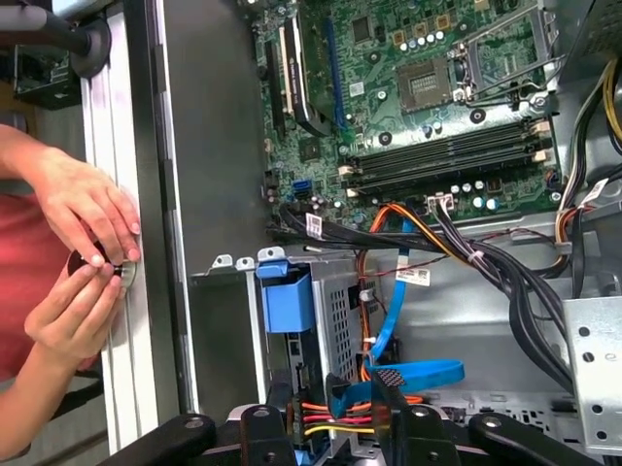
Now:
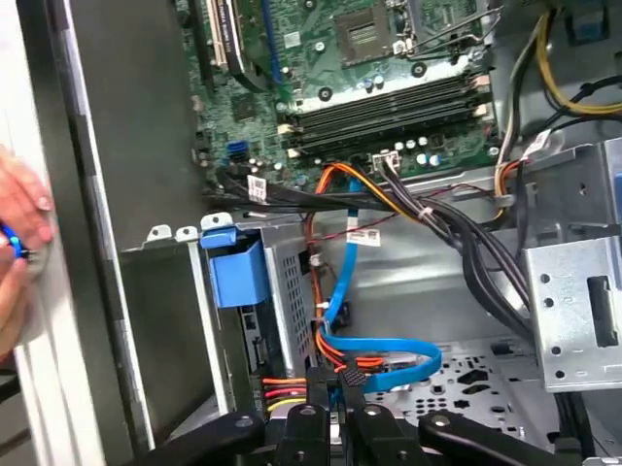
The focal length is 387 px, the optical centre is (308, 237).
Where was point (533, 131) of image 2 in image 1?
[599, 177]
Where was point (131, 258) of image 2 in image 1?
[198, 282]
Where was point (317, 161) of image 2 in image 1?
[374, 201]
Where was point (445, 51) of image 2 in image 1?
[505, 98]
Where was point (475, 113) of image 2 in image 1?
[534, 158]
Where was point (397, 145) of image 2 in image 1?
[454, 188]
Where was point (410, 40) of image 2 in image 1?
[469, 88]
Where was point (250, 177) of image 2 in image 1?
[308, 214]
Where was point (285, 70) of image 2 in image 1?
[348, 116]
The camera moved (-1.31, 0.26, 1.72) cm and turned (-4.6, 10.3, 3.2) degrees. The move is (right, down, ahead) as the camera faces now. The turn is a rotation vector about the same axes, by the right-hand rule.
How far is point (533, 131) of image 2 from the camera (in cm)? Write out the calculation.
Match in image 1: (599, 177)
Lens distortion: small
Without the rotation = (599, 177) rotated by (4.6, -10.3, -3.2) degrees = (502, 140)
Disparity in x = 502 - 533 = -31 px
Pixels from centre = 502 - 308 = 194 px
Depth = (focal length · move right - pixels from centre · move ahead) / disparity = (387 · (-1.31) - 194 · 1.72) / (-31) = (-506.97 - 333.68) / (-31) = -840.65 / (-31) = 27.1 cm
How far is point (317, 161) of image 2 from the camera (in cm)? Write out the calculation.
Match in image 1: (374, 201)
Lens distortion: small
Without the rotation = (374, 201) rotated by (4.6, -10.3, -3.2) degrees = (301, 168)
Disparity in x = 301 - 317 = -16 px
Pixels from centre = 301 - 308 = -7 px
Depth = (focal length · move right - pixels from centre · move ahead) / disparity = (387 · (-1.31) - (-7) · 1.72) / (-16) = (-506.97 - (-12.04)) / (-16) = -494.93 / (-16) = 30.9 cm
